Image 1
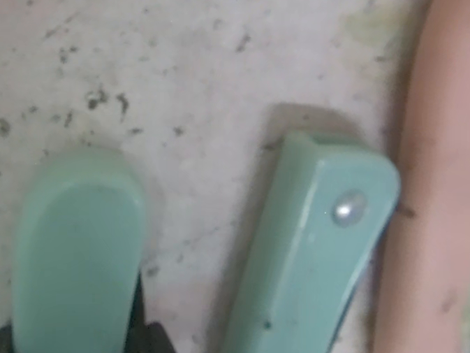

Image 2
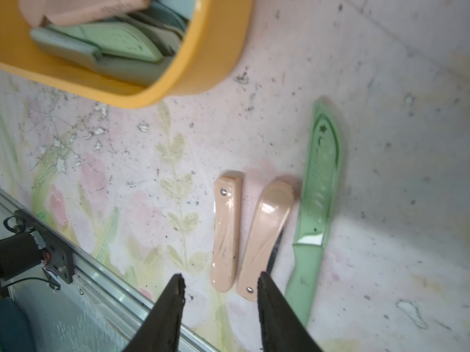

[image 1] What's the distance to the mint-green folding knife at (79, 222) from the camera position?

81mm

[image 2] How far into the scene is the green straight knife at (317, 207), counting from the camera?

129mm

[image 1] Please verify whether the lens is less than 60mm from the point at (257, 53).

no

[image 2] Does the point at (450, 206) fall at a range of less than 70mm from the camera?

no

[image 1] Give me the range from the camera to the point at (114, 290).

87mm

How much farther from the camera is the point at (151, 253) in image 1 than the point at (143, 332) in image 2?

35mm

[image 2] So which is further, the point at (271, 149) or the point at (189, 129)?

the point at (189, 129)

